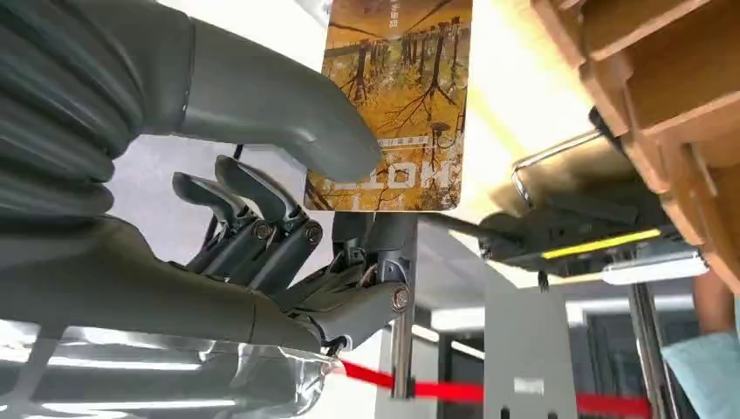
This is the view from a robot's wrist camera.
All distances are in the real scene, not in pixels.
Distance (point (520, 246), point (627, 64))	187 millimeters
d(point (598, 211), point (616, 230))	16 millimeters
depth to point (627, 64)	125 millimeters
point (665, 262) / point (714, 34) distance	305 millimeters
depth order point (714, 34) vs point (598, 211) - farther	point (598, 211)
